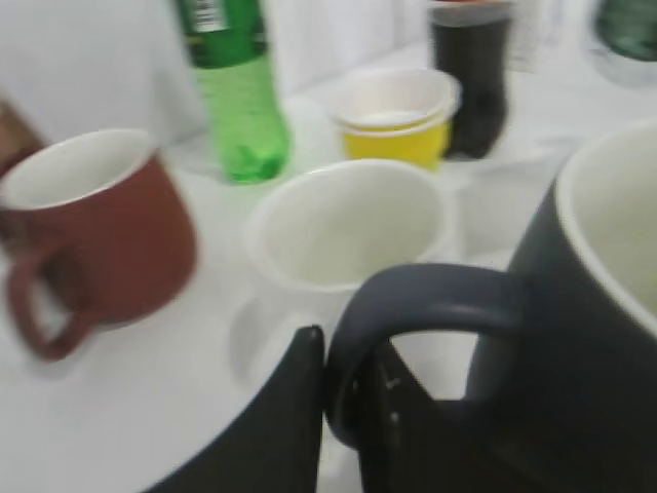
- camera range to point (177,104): 0.46 meters
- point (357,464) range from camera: 0.21 meters
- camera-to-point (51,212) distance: 0.24 meters
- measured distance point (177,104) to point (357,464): 0.36 meters
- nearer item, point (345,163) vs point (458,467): point (458,467)
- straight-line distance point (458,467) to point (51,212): 0.23 meters
